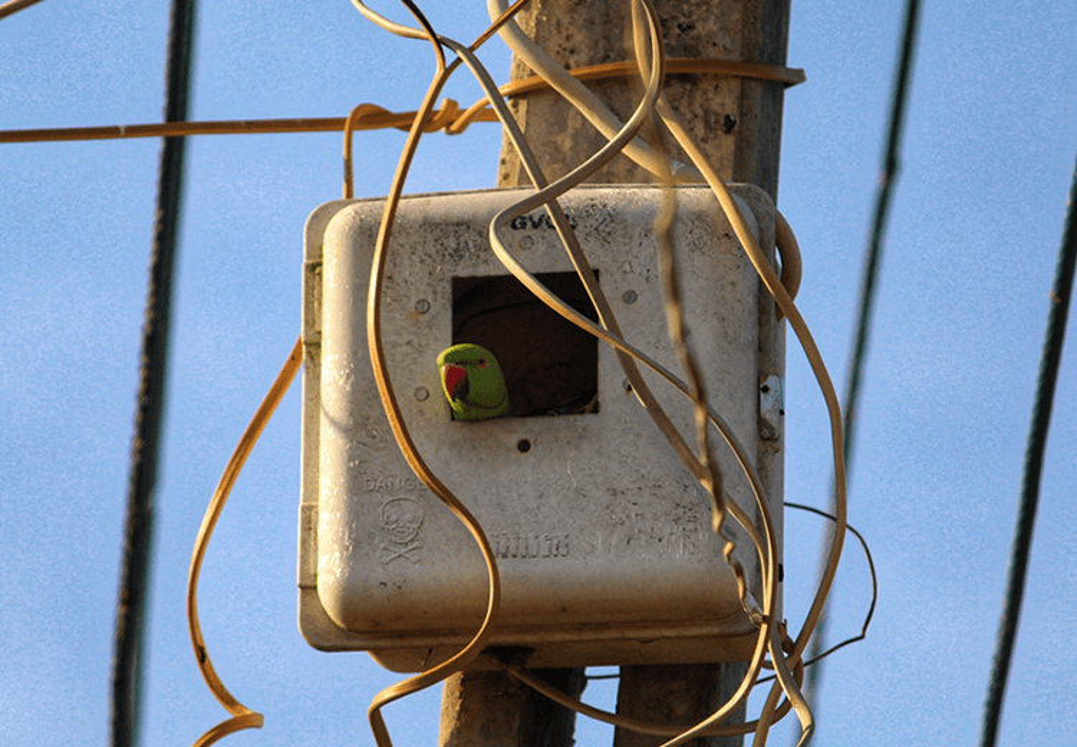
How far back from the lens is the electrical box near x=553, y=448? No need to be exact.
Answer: 4 ft
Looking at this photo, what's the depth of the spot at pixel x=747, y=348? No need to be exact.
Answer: 4 ft
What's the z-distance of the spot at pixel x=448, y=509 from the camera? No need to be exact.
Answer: 4 ft
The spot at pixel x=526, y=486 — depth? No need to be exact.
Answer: 4 ft
